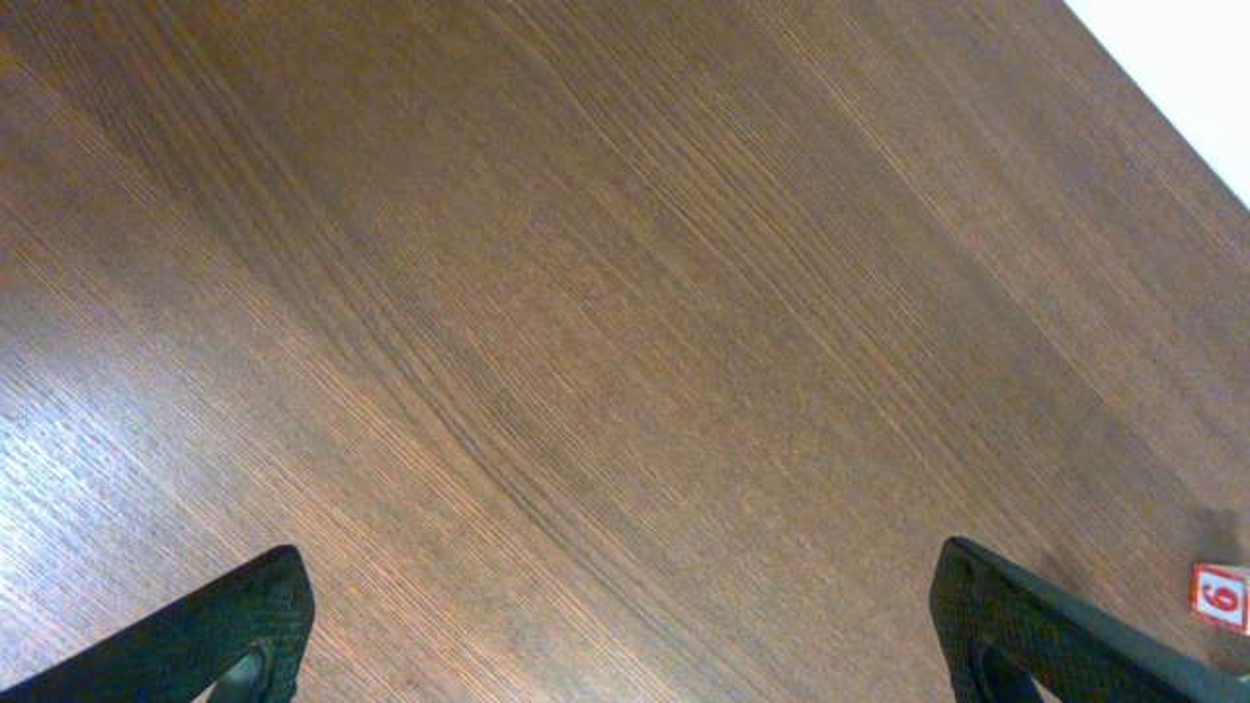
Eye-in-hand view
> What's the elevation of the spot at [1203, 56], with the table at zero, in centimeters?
3.7
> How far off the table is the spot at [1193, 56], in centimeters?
3.3
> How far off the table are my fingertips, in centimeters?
22.6
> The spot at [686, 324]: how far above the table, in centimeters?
0.0
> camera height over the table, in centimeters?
32.1
